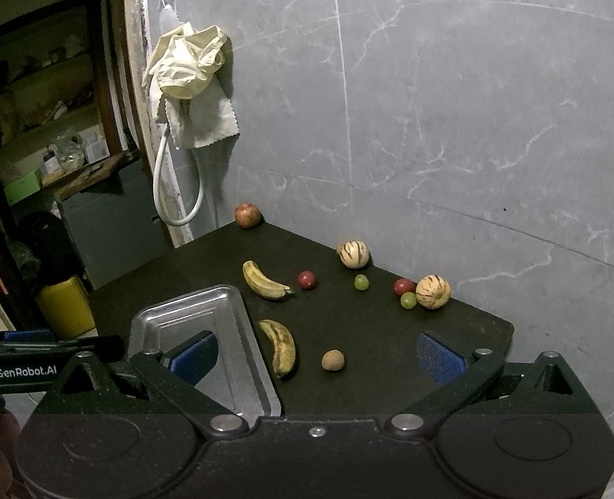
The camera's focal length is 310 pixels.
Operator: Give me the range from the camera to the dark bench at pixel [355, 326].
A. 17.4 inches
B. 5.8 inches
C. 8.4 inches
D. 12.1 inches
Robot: A
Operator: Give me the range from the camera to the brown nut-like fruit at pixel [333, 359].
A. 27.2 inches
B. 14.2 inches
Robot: B
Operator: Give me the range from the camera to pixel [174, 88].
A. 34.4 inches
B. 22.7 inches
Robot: B
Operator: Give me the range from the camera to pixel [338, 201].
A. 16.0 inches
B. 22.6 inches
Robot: B
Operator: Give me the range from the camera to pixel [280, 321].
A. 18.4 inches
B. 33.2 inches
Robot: A
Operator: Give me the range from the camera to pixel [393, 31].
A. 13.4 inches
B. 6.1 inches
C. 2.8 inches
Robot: A
